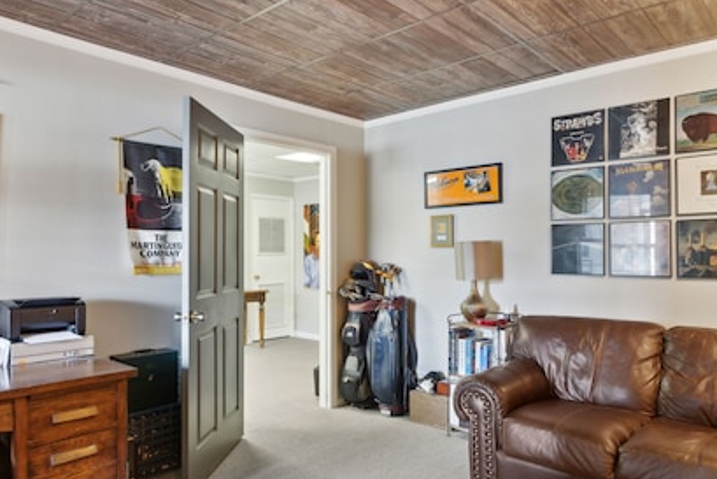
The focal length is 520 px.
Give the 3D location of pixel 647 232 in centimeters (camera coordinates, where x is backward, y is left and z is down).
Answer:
(-323, -178, -4)

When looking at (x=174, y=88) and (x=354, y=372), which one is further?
(x=354, y=372)

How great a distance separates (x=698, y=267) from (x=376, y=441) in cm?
229

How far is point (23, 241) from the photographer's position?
8.91 ft

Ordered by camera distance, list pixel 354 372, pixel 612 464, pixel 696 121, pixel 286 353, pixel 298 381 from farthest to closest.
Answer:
pixel 286 353
pixel 298 381
pixel 354 372
pixel 696 121
pixel 612 464

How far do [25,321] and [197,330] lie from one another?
80 centimetres

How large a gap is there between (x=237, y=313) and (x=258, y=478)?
1108 millimetres

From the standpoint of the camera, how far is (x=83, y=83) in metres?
2.98

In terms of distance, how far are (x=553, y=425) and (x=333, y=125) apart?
118 inches

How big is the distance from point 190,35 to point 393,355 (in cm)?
265

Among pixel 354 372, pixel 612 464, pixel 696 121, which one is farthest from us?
pixel 354 372

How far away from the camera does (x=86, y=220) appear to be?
295 cm

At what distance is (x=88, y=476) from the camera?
214 centimetres

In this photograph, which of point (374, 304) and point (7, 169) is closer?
point (7, 169)

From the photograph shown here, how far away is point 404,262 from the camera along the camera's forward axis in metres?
4.48

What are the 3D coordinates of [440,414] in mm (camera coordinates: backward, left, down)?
(-3825, -612, 1311)

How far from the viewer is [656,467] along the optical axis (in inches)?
87.2

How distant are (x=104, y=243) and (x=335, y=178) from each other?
2.05m

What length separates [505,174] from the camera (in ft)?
12.8

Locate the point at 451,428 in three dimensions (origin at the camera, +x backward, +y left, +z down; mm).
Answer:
(-3726, -674, 1381)

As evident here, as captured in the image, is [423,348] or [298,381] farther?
[298,381]

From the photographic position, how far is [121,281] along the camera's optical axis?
307 cm

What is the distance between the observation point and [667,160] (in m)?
3.18
